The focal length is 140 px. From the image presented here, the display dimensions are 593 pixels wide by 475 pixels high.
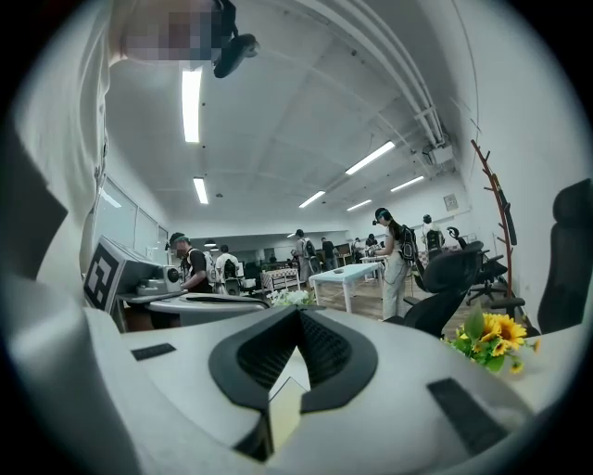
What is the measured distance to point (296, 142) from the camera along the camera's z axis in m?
2.936

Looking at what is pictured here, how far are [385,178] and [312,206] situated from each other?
3.207m

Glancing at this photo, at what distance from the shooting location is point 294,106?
2025 millimetres

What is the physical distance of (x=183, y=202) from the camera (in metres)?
3.806

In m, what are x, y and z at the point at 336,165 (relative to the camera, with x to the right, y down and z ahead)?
(1.194, -2.045, 3.924)

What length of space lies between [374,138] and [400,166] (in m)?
2.024

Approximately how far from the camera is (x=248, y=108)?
1905 millimetres

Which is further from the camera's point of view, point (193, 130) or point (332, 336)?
point (193, 130)

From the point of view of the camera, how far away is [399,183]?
470.2 cm

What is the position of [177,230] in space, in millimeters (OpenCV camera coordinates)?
(-3869, -67, 3662)

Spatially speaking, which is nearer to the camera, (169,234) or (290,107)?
(290,107)

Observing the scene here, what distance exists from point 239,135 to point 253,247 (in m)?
3.537

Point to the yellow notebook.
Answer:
[281, 408]

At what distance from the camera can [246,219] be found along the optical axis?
4631 millimetres

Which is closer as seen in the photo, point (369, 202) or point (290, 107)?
point (290, 107)

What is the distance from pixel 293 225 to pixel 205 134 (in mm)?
3983

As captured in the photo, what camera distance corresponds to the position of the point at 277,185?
4561mm

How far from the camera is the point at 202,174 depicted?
10.795ft
